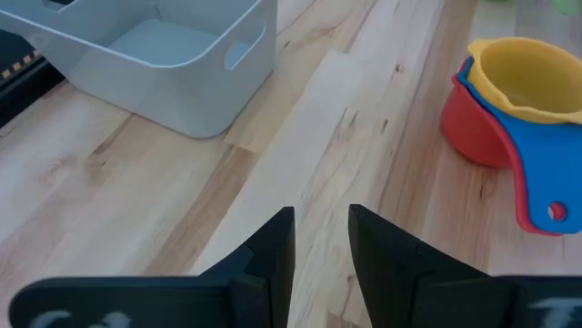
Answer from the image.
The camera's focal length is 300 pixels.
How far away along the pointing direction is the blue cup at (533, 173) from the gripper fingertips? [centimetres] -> about 6.4 centimetres
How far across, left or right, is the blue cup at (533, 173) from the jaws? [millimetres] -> right by 131 millimetres
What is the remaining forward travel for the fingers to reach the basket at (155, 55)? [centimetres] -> about 23.3 centimetres
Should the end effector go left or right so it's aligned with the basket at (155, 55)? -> left
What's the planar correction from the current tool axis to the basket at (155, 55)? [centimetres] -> left by 15.7 centimetres, up by 6.1 centimetres
